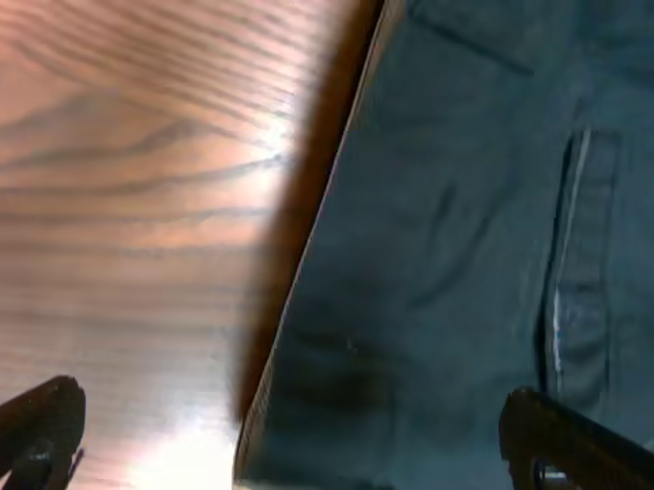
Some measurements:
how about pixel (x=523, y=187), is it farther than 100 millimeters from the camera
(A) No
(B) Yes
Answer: B
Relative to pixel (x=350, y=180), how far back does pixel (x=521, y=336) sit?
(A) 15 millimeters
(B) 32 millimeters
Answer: B
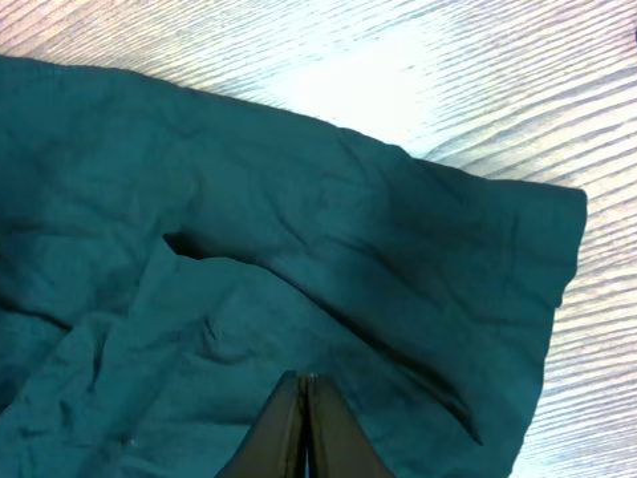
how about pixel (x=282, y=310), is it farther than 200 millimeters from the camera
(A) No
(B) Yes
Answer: B
